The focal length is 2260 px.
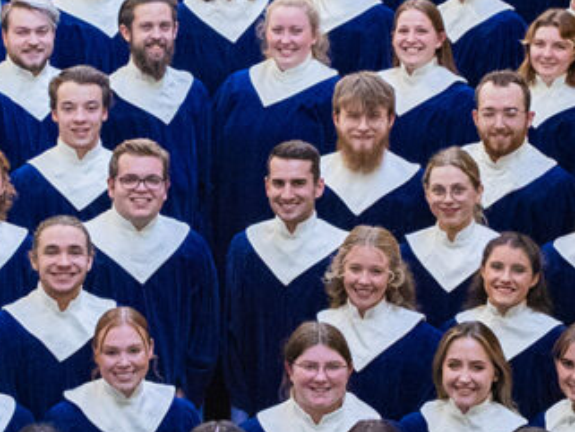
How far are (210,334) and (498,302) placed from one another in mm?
1050

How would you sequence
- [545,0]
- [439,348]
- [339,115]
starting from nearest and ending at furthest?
[439,348] → [339,115] → [545,0]

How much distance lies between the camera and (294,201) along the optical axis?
701 centimetres

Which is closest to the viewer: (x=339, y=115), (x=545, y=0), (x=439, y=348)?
(x=439, y=348)

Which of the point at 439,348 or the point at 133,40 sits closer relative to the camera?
the point at 439,348

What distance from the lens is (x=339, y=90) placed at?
7318mm

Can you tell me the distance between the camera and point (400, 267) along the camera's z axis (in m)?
6.58

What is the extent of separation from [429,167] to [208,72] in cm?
169

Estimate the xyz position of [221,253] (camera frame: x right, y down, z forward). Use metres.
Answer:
(-0.24, 0.13, 8.04)

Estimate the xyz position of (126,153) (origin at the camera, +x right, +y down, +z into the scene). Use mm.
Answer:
(-496, -193, 6931)

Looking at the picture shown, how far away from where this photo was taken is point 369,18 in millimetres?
8348

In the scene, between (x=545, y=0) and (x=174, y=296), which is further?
(x=545, y=0)

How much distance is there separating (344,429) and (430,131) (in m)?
1.89

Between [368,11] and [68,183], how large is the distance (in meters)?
1.51

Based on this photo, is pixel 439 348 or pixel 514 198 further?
pixel 514 198

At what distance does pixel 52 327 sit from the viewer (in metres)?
6.65

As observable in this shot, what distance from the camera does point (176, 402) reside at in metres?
6.29

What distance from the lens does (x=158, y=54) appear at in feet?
25.6

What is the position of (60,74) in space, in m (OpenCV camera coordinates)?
(-0.75, -0.47, 7.46)

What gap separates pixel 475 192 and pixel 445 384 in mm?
924

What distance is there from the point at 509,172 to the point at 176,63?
163 centimetres

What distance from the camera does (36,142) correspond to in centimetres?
801

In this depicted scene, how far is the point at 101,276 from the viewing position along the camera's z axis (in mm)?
7040
